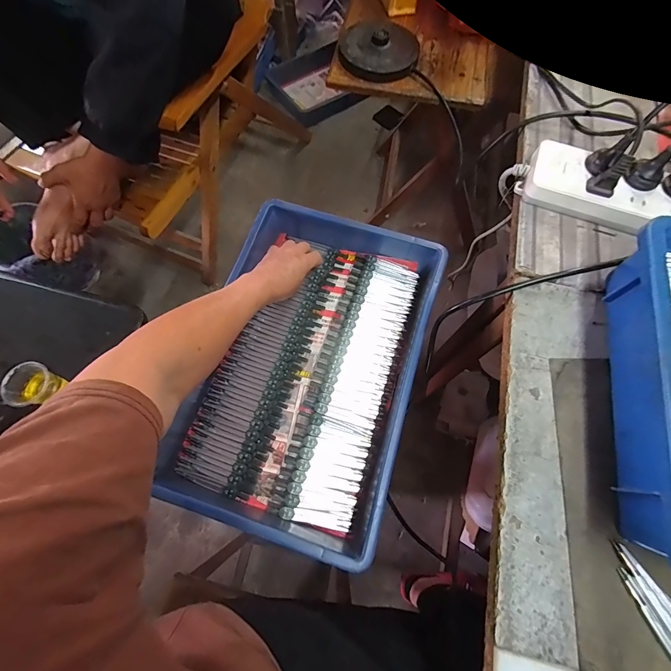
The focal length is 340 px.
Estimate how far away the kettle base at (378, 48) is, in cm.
61.6
